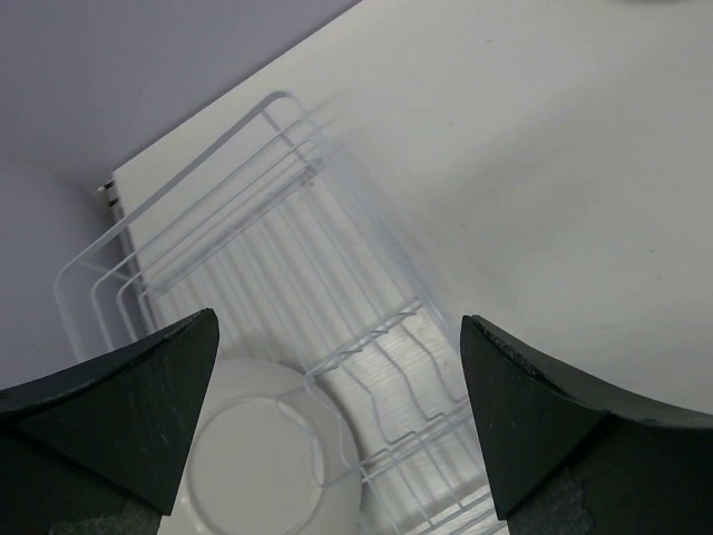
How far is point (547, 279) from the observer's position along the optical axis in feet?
1.302

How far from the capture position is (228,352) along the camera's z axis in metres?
0.485

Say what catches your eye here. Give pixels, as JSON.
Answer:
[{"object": "white wire dish rack", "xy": [223, 240]}]

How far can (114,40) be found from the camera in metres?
0.448

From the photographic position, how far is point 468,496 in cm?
38.1

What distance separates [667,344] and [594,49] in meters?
0.287

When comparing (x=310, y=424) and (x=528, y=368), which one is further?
(x=310, y=424)

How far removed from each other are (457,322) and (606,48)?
304 millimetres

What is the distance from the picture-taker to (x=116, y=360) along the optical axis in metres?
0.097

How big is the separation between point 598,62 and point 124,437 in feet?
1.626

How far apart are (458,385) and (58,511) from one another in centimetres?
36.6

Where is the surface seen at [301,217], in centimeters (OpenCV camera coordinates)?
(-6.0, -5.9, 49.0)

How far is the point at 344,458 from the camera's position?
370 millimetres

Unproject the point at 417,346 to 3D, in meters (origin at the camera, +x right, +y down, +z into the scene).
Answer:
(0.060, 0.073, 0.422)

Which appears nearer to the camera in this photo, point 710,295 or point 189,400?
point 189,400

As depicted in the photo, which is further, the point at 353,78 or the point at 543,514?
the point at 353,78

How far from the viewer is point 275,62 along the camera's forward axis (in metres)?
0.545

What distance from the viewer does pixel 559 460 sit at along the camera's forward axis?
3.04 inches
